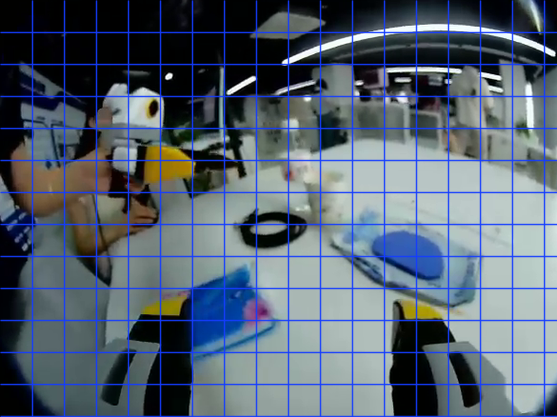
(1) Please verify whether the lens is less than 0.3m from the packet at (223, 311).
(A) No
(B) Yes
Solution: B
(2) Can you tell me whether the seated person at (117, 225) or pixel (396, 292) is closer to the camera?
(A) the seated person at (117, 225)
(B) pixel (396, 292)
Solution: B
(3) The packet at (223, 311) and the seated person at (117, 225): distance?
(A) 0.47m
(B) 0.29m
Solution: A
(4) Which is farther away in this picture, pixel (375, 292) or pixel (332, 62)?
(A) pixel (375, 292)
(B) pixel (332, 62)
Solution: B
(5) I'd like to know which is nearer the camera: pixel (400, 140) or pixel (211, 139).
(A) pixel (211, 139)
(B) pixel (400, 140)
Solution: A
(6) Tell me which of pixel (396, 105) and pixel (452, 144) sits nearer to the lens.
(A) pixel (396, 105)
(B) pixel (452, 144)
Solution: A
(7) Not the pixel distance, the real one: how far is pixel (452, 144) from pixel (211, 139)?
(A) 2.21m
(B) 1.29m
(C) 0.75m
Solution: A
